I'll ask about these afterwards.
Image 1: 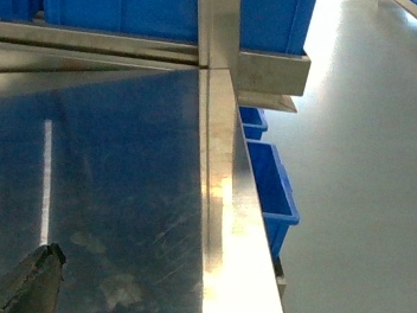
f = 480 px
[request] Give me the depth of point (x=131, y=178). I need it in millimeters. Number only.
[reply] 502
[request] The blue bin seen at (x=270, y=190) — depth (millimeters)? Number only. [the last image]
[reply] 1254
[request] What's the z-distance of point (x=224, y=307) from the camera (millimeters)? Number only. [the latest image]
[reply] 353
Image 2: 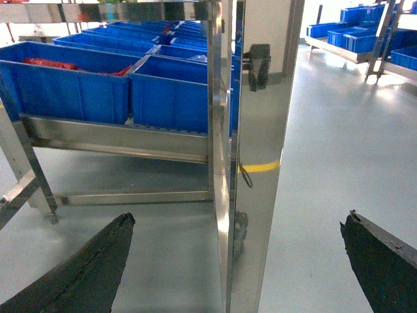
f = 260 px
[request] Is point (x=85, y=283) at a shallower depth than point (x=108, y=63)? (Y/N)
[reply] Y.
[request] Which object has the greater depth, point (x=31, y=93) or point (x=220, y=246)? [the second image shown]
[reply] point (x=31, y=93)
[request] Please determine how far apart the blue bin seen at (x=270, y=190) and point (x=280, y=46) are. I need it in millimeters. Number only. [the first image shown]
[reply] 507
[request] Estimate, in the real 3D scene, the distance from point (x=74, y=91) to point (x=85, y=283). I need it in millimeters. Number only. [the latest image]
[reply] 884
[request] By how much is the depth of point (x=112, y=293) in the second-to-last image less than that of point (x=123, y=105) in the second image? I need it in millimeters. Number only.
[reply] 493
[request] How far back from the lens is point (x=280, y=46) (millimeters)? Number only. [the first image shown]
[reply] 837
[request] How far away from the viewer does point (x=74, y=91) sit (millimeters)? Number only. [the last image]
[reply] 816
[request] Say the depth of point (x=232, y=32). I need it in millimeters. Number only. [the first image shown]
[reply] 731
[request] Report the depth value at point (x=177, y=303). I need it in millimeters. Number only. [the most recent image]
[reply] 662
